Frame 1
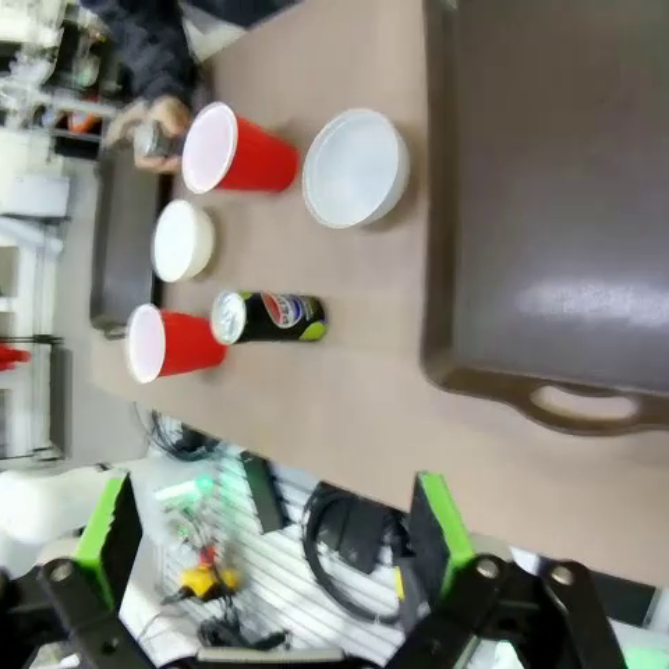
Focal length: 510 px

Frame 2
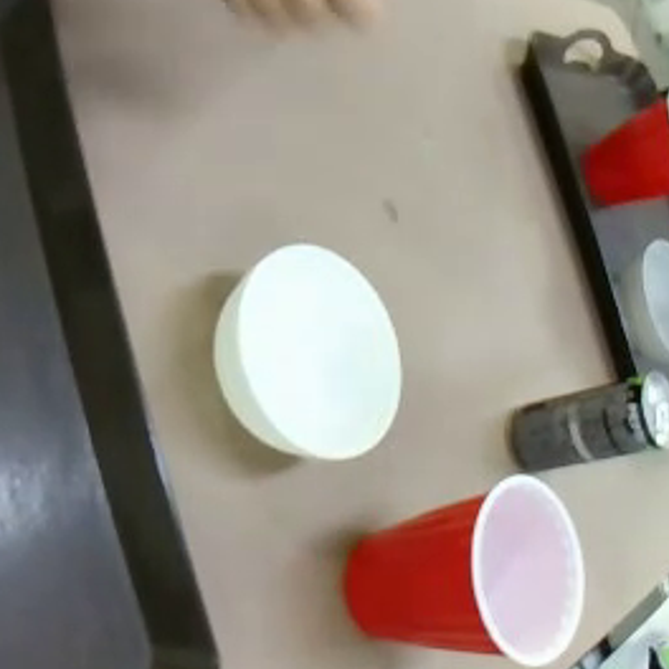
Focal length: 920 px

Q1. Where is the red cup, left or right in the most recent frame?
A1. right

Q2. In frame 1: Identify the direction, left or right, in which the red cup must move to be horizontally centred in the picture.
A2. right

